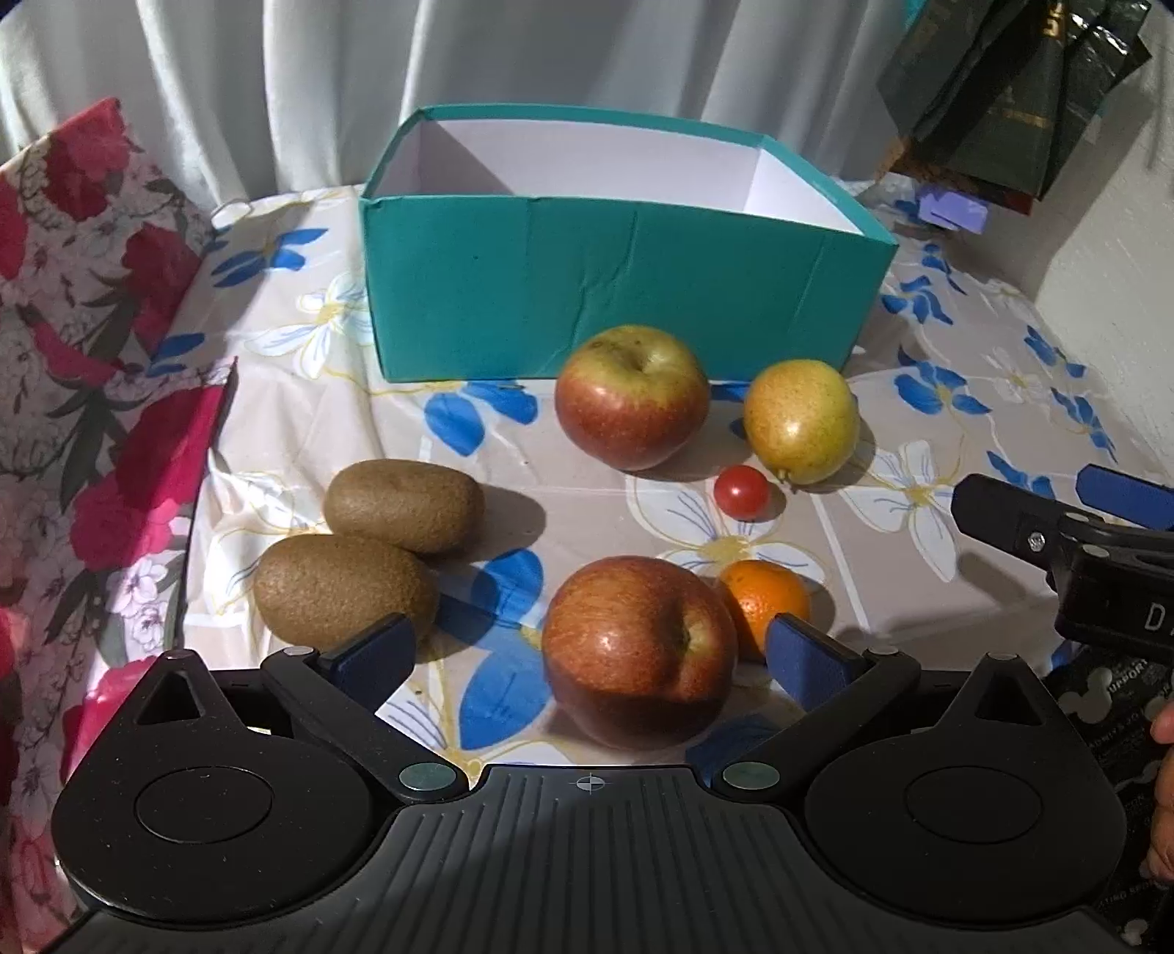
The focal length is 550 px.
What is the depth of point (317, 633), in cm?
17.2
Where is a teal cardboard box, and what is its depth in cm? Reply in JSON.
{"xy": [519, 230], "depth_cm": 22.9}
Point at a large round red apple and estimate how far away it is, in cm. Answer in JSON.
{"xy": [637, 637], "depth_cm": 15.6}
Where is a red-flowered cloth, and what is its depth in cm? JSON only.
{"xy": [148, 422], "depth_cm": 25.2}
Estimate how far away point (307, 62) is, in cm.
34.1
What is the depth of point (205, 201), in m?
0.422
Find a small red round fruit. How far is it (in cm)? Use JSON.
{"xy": [739, 488], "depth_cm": 24.8}
